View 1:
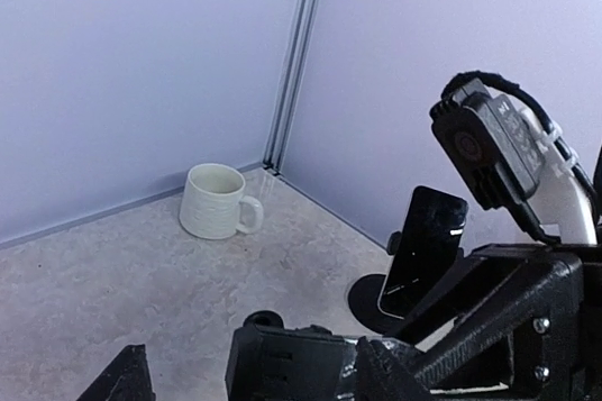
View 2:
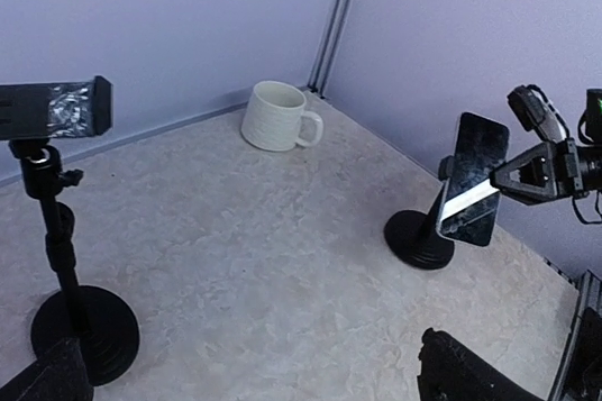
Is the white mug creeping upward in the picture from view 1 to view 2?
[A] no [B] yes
B
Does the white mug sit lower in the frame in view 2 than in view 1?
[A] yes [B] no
B
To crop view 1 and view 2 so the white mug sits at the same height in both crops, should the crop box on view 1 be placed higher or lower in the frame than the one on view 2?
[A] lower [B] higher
A
